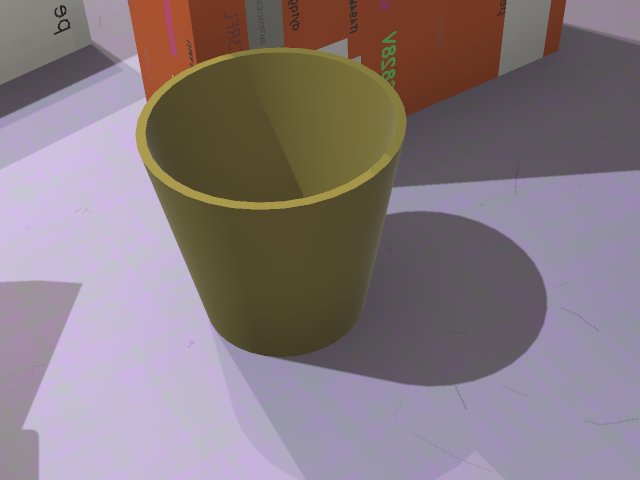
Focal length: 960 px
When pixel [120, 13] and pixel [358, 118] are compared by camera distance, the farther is pixel [120, 13].
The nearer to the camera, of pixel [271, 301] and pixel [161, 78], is pixel [271, 301].
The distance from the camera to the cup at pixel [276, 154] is 13.4 inches.
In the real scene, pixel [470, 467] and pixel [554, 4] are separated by 9.2 inches, point to point.
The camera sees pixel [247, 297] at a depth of 11.7 inches.
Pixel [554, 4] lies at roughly 17.0 inches from the camera.
